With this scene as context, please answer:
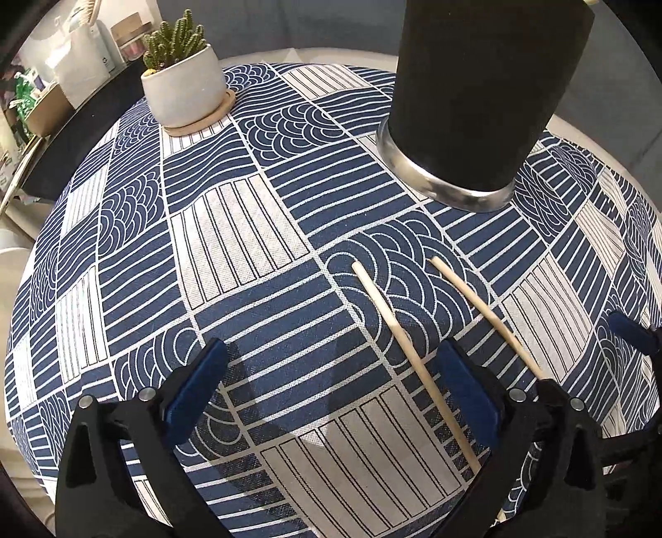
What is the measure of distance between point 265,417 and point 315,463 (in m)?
0.032

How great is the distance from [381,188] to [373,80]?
0.562 ft

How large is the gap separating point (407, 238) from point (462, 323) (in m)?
0.055

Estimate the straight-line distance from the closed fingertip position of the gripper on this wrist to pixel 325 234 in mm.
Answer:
55

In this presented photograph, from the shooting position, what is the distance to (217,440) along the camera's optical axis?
0.093 metres

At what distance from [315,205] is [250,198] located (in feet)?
0.135

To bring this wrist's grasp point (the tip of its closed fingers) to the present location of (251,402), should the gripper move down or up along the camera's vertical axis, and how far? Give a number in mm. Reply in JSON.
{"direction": "down", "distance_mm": 26}

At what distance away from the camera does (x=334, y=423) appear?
9.8 cm

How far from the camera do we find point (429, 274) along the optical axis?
128 millimetres

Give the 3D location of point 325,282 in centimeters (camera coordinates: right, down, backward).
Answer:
(-0.2, 0.6, -12.6)

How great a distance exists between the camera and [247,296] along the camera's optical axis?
0.404ft

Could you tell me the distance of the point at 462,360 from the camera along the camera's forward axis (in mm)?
86

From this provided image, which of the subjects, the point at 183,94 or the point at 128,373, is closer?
the point at 128,373

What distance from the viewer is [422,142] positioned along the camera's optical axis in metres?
0.132

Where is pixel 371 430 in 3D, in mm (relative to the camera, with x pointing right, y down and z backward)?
(19, 72, -97)

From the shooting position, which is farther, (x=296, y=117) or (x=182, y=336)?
(x=296, y=117)

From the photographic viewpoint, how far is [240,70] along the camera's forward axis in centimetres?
23.9

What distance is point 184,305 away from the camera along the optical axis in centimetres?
12.1

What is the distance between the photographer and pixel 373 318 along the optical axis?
11.8 cm

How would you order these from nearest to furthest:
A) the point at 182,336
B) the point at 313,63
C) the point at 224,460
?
the point at 224,460, the point at 182,336, the point at 313,63

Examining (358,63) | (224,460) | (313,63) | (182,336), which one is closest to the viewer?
(224,460)

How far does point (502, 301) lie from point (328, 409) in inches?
4.33

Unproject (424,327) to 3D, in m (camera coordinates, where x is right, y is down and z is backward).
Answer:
(0.046, 0.028, -0.116)

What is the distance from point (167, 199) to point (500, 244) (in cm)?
22.9

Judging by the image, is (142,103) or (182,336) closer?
(182,336)

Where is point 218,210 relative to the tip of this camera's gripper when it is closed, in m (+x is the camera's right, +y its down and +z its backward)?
(-0.070, -0.072, -0.015)

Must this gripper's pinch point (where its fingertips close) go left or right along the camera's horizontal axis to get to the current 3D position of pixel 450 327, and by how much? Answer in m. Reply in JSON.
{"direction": "right", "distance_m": 0.060}
